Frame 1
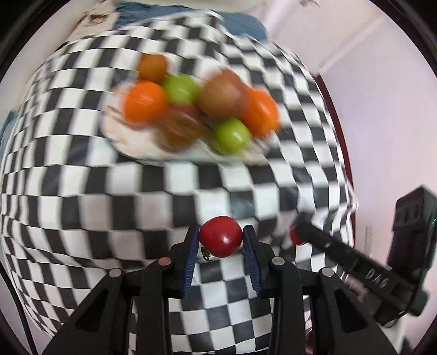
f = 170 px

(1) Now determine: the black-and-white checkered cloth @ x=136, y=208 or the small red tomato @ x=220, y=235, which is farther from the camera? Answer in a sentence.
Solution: My answer is the black-and-white checkered cloth.
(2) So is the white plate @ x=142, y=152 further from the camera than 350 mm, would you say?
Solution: no
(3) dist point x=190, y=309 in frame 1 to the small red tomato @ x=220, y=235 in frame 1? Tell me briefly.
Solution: Roughly 178 mm.
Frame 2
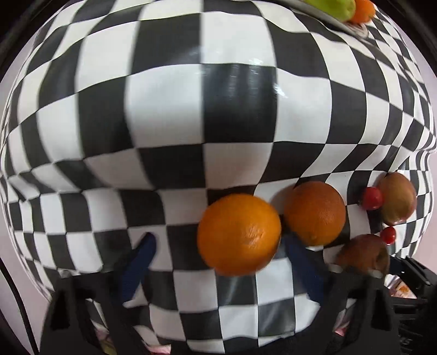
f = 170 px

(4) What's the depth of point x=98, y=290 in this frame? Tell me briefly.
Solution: Close to 54 mm.
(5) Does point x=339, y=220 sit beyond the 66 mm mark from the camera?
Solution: yes
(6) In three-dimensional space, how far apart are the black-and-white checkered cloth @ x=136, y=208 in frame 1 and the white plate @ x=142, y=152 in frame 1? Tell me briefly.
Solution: roughly 67 mm
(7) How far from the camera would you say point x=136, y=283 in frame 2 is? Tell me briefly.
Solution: Depth: 77 mm.
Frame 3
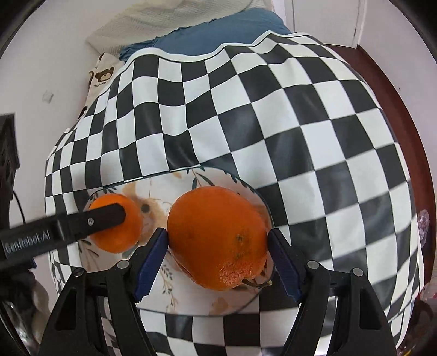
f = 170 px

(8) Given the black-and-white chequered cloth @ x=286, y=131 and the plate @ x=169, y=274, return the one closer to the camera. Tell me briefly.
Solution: Should be the black-and-white chequered cloth.
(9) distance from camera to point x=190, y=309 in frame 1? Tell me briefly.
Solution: Somewhere near 194 mm.
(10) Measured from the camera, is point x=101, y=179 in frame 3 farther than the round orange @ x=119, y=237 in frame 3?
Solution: yes
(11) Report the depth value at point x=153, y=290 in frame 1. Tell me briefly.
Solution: Around 60 mm.
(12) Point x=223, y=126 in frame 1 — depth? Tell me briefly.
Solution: Around 186 mm.
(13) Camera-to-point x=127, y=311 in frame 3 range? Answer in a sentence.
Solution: The depth is 43 mm.
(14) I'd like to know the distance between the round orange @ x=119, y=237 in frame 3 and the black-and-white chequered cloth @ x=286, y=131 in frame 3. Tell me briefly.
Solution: Close to 194 mm.
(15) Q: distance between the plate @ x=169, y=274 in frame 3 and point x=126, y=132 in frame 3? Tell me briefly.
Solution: Looks like 190 mm.
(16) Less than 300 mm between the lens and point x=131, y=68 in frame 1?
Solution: yes
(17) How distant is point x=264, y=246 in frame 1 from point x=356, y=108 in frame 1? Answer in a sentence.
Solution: They're about 2348 mm apart.
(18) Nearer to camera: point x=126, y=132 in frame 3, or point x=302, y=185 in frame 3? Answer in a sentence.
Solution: That's point x=302, y=185 in frame 3.
